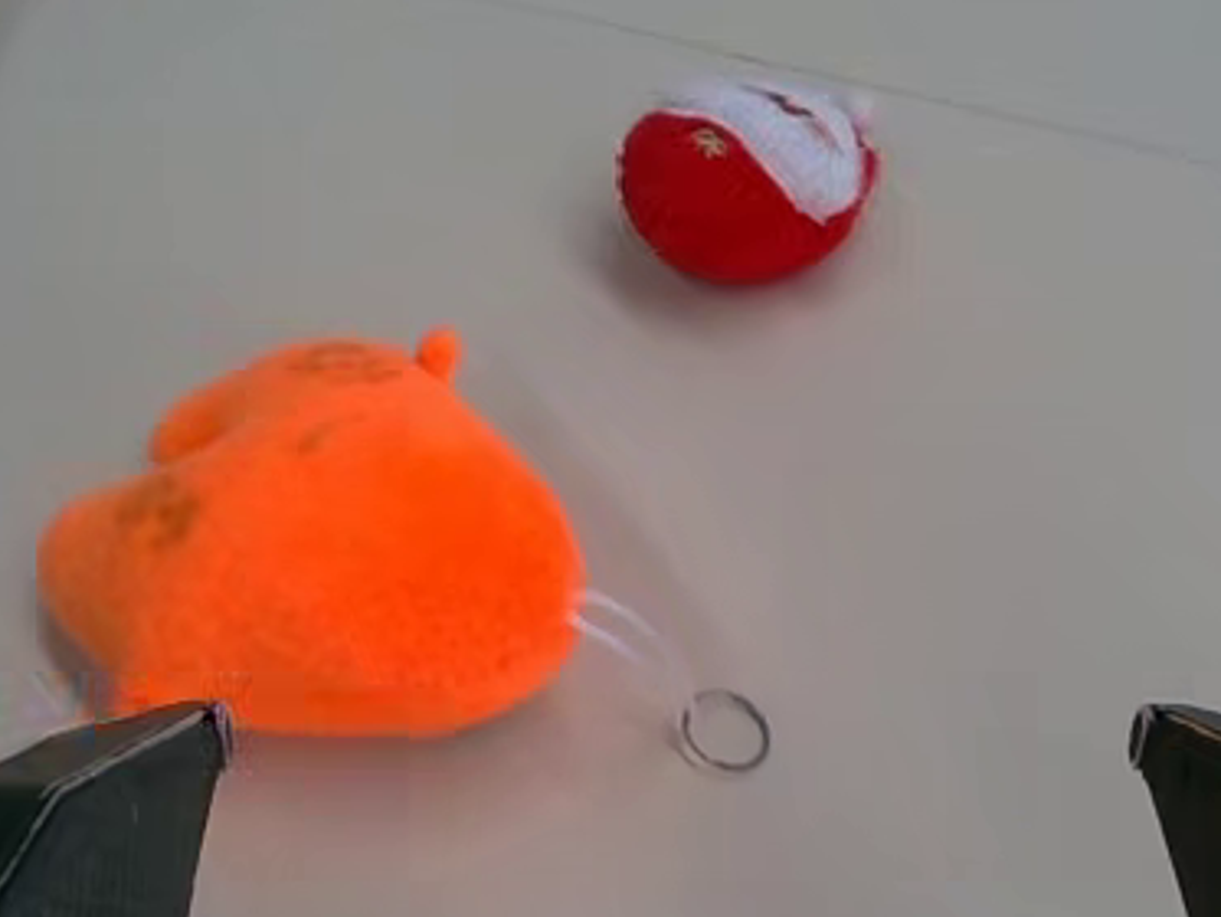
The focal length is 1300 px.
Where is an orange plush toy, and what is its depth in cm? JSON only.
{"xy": [338, 555], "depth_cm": 21.0}
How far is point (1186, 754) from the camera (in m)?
0.096
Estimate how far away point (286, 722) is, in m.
0.218
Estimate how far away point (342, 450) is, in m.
0.215
